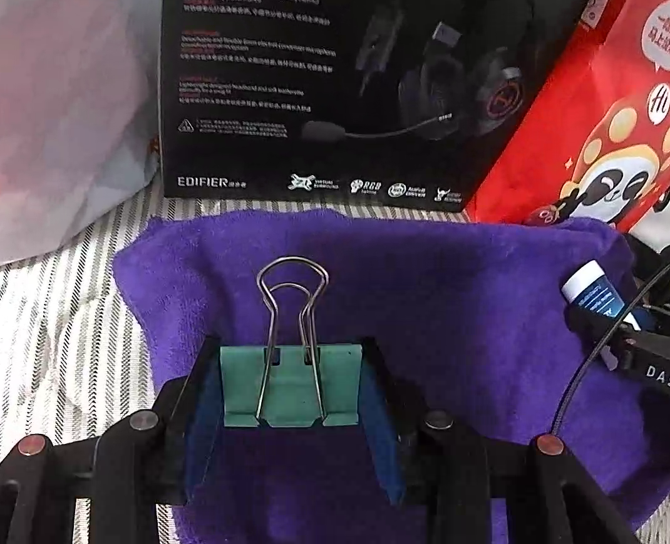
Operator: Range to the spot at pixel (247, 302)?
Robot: 6.8 inches
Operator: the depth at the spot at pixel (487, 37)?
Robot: 6.1 inches
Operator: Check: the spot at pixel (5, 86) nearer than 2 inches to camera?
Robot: no
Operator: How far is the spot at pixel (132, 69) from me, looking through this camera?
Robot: 5.4 inches
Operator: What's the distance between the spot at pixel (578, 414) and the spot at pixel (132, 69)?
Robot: 12.6 inches
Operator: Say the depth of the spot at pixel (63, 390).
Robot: 5.4 inches
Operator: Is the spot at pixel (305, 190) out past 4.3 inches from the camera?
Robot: yes
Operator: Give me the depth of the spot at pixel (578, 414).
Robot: 8.0 inches
